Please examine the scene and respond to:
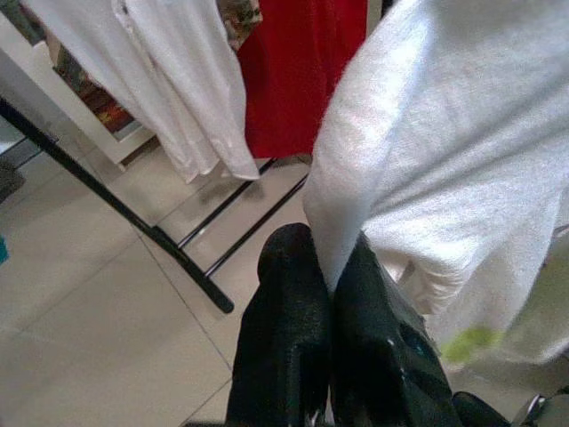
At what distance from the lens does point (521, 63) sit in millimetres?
65

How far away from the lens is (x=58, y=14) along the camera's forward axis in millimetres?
598

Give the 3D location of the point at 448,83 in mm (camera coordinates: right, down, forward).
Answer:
(29, -24, 65)

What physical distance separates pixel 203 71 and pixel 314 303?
690 millimetres

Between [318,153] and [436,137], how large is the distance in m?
0.026

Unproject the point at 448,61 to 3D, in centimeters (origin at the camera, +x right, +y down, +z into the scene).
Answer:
(2.8, -2.7, 6.3)

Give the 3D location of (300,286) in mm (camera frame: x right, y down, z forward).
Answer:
(2, 12, 62)

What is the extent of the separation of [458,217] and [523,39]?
0.154 ft

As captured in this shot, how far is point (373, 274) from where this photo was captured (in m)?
0.064

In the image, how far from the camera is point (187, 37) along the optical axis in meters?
0.616

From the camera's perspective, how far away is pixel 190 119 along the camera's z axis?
0.769 meters

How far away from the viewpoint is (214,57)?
0.648 m

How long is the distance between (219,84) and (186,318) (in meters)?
0.610

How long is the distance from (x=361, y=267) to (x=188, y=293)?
100.7cm

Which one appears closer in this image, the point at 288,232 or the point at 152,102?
the point at 288,232

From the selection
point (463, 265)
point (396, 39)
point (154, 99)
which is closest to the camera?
point (396, 39)

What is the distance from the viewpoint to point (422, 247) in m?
0.096

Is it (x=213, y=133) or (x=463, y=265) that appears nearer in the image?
(x=463, y=265)

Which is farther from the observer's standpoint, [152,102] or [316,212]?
[152,102]

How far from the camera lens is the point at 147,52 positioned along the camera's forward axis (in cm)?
63.6

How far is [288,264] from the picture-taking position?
2.53 inches

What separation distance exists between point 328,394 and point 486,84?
64 mm

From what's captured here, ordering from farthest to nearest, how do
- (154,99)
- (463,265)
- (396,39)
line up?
(154,99) → (463,265) → (396,39)
